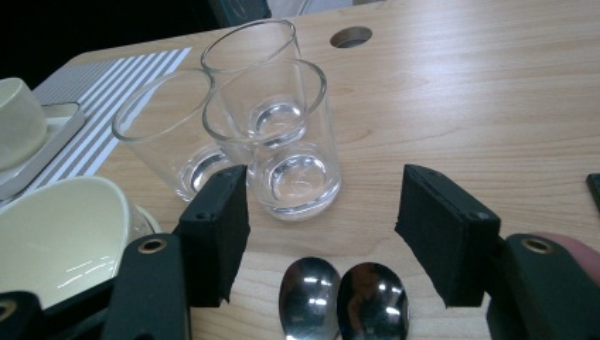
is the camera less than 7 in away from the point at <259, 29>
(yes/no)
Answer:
no
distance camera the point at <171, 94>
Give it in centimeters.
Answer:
23.4 cm
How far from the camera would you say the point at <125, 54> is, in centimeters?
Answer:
52.5 cm
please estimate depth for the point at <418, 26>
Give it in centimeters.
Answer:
34.1 cm
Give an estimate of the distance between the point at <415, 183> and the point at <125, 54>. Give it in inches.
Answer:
23.0 in
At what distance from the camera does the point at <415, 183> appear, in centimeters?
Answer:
9.1 cm
